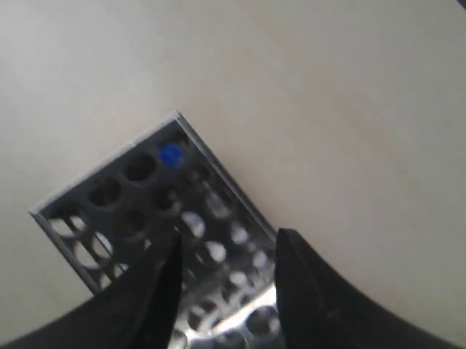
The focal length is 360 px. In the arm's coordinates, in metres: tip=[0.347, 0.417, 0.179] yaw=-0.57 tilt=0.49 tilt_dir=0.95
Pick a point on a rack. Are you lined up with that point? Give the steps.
Rack: at (222, 174)
Spot straight below the gripper: (223, 230)
Offset right in the image ≈ -0.001 m
Offset up in the image ≈ 0.036 m
Image right, in the arm's axes = (cos(yaw), sin(yaw)) = (cos(-0.57), sin(-0.57)) = (0.842, -0.540)
Image up, in the arm's axes = (-sin(yaw), cos(yaw)) = (0.540, 0.842)
Move = offset right × image right + offset up × image up = -0.001 × (0.842, -0.540) + 0.036 × (0.540, 0.842) = (0.019, 0.031) m
New position = tip + move = (0.347, 0.417) + (0.019, 0.031) = (0.366, 0.448) m
Distance to move = √(0.019² + 0.031²) = 0.036 m
Lined up (within 0.02 m)? 0.036 ≥ 0.02, so no
